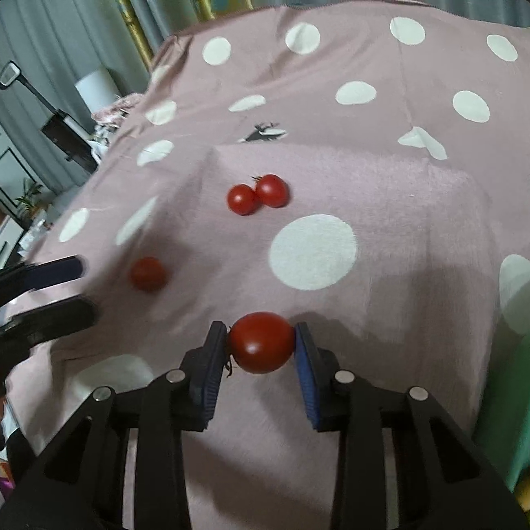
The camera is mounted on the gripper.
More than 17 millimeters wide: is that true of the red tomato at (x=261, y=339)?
yes

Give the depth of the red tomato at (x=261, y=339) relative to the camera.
103 millimeters

